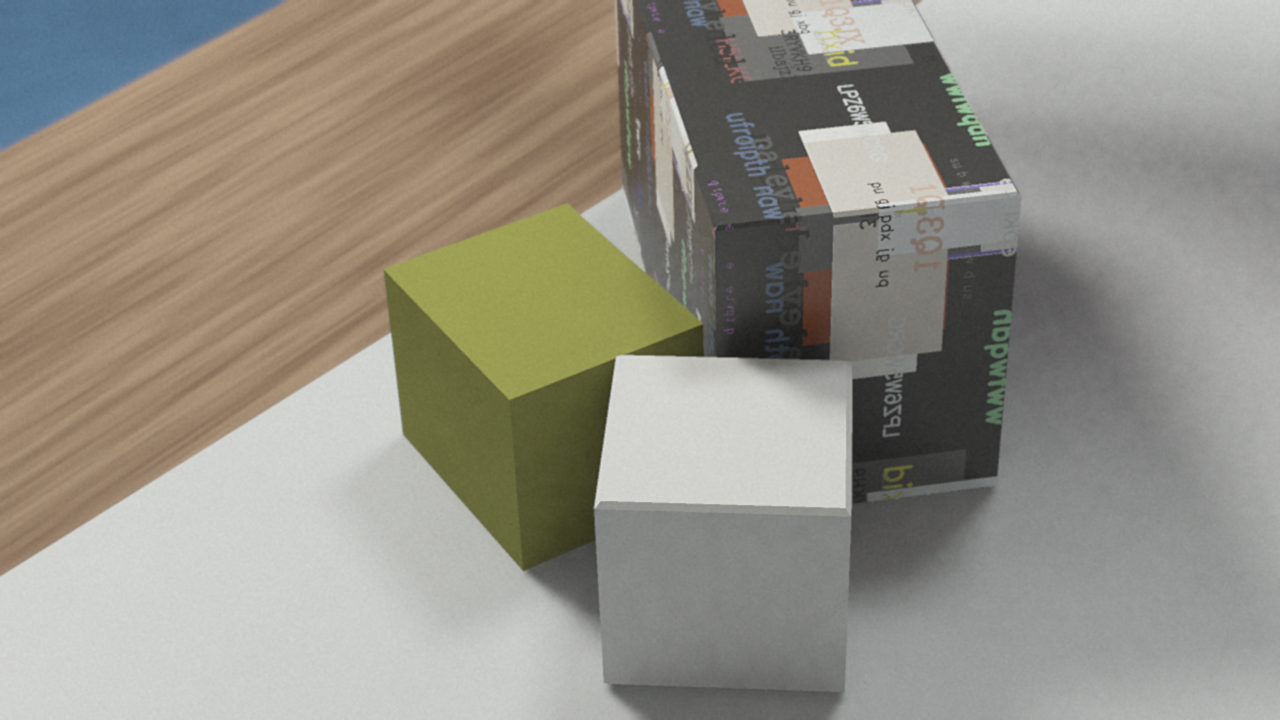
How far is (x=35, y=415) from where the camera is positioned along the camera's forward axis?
0.535 meters

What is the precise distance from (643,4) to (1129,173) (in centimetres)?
15.5

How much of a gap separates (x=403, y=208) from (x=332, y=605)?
0.157m

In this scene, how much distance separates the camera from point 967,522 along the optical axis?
0.491m

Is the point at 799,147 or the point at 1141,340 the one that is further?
the point at 1141,340

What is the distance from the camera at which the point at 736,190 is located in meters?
0.458

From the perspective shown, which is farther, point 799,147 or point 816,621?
point 799,147

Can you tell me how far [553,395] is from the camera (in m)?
0.461

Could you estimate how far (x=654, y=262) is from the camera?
0.550 metres

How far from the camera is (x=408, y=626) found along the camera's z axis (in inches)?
18.51

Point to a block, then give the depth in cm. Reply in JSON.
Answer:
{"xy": [524, 369], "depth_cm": 46.3}

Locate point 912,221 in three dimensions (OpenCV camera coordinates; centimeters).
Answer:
(5.5, -2.8, 45.4)

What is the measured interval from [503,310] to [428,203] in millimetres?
131

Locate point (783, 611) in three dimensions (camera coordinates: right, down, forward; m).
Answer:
(0.028, 0.049, 0.438)

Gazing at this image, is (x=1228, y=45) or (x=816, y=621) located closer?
(x=816, y=621)

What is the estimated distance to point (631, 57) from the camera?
547 millimetres

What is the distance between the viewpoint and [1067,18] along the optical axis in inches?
26.43

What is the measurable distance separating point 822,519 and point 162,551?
0.154 m
